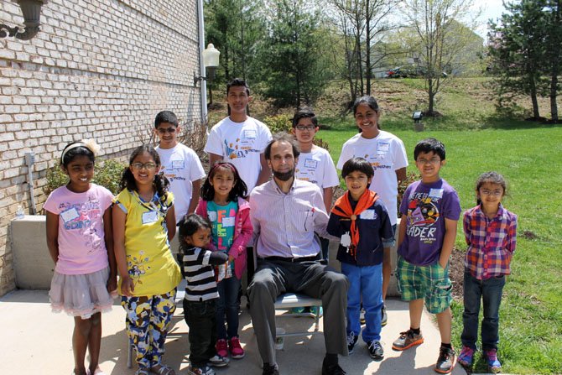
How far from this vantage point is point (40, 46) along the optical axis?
5.38 metres

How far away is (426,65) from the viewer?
80.0 feet

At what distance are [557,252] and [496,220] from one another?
3.10 meters

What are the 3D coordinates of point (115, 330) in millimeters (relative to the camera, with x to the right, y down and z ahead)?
(-1465, 1269, 3732)

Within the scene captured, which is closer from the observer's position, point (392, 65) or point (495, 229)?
point (495, 229)

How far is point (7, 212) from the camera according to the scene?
4.52 m

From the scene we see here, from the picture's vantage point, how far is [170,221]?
129 inches

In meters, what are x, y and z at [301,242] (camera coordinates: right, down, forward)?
(0.17, 0.45, 3.46)

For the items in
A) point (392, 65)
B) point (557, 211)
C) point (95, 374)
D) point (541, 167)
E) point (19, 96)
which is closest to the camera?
point (95, 374)

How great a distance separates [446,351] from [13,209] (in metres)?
4.54

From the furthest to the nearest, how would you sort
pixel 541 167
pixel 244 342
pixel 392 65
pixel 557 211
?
pixel 392 65 > pixel 541 167 > pixel 557 211 > pixel 244 342

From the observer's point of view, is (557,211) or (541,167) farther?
(541,167)

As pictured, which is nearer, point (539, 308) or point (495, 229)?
point (495, 229)

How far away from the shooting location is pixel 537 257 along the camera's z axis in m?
5.23

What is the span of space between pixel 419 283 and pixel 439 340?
0.64m

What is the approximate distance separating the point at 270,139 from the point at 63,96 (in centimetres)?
345

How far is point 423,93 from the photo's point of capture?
87.2ft

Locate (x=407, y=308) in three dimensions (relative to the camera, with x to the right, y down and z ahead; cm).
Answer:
(122, 117, 408)

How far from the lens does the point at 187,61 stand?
42.5 ft

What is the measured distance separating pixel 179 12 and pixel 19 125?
8.41m

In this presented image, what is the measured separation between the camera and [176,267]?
10.4ft

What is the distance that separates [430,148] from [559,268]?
3063mm

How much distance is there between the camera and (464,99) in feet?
84.4
